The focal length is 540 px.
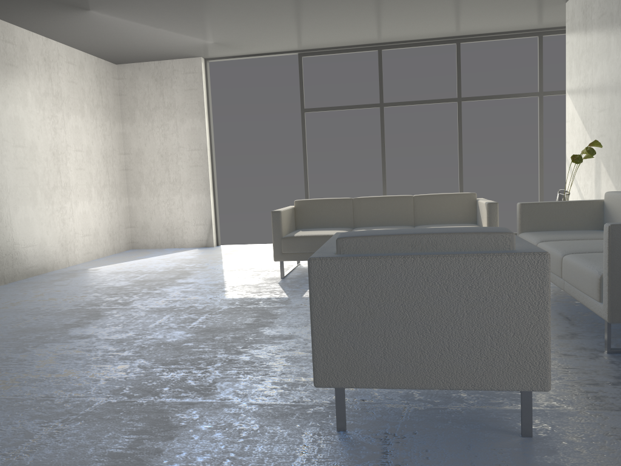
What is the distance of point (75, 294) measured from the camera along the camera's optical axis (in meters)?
4.41

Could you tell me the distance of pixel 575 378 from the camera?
216cm

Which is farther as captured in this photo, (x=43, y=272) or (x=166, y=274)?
(x=43, y=272)

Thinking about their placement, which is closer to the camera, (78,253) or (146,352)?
(146,352)

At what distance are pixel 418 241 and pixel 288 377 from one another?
0.95m

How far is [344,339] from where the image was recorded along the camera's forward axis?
1753mm

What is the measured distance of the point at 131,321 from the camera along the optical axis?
3.44m

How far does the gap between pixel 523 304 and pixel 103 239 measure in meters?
6.07

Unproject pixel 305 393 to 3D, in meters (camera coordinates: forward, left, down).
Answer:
(2.14, 0.02, 0.64)

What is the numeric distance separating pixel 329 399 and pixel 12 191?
4434mm

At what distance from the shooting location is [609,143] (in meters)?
4.44

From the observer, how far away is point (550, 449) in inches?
64.0

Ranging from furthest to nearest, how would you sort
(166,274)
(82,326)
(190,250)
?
1. (190,250)
2. (166,274)
3. (82,326)

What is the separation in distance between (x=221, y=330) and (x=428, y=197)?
8.61ft

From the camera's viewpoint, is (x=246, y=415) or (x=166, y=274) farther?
(x=166, y=274)

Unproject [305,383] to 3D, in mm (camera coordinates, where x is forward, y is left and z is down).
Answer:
(2250, 19, 628)

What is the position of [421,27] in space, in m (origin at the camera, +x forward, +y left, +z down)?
(6.11, -1.26, -2.33)

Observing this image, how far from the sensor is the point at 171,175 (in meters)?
7.25

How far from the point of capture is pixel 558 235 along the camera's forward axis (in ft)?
12.2

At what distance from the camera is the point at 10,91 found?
5214 mm

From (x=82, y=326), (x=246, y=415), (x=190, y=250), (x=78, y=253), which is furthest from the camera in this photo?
(x=190, y=250)

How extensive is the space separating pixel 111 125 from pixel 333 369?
6188 mm

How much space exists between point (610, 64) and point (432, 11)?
1.88 meters
